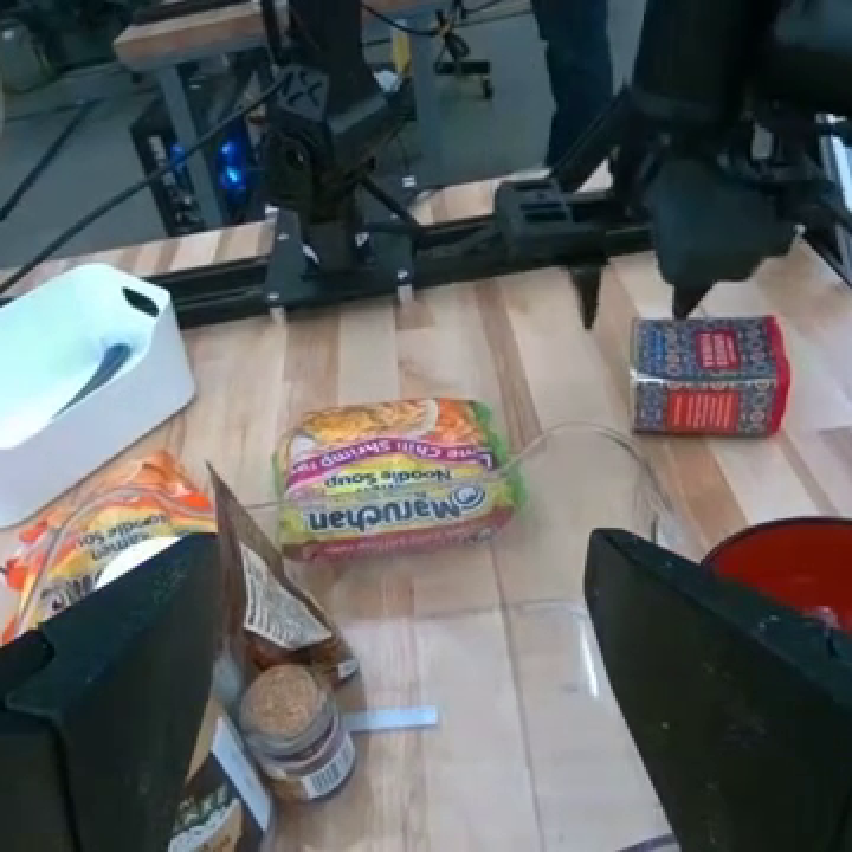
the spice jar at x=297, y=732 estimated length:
57 mm.
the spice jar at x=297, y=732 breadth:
37 mm.
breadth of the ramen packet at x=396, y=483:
127 mm.
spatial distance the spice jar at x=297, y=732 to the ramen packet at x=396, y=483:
154 mm.
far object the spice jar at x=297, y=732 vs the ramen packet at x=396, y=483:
The ramen packet.
